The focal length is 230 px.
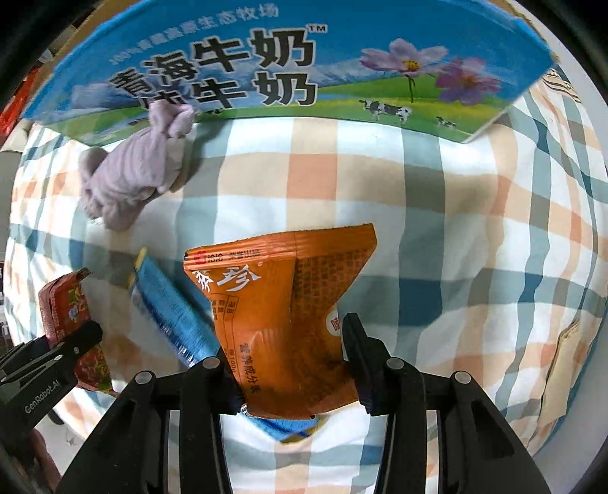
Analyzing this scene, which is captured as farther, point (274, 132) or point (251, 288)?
point (274, 132)

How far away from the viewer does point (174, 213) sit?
225 millimetres

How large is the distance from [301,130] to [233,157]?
2.94 inches

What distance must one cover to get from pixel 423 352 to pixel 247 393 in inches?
6.79

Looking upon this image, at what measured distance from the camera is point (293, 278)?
7.7cm

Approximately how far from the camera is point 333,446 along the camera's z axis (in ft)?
0.613

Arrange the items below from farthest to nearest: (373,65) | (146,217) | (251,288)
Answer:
(146,217) > (373,65) > (251,288)

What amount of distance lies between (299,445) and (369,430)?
0.074m

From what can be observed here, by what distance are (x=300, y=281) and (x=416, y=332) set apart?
0.517 ft

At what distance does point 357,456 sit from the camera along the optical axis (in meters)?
0.185

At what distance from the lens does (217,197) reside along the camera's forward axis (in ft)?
0.720

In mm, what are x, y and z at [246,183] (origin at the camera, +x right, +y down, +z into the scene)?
(-55, -75, 216)

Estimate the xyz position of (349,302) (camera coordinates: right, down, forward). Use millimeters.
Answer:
(39, 35, 191)

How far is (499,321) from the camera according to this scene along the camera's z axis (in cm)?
17.7

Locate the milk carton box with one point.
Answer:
(266, 68)

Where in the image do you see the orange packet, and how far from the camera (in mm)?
(289, 323), 78 mm

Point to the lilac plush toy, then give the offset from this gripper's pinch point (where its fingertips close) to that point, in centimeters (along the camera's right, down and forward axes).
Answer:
(133,167), offset (-17.6, -13.3, 5.3)

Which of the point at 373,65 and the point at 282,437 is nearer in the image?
the point at 373,65

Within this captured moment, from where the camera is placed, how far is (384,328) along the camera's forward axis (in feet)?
0.610

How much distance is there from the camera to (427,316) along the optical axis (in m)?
0.184
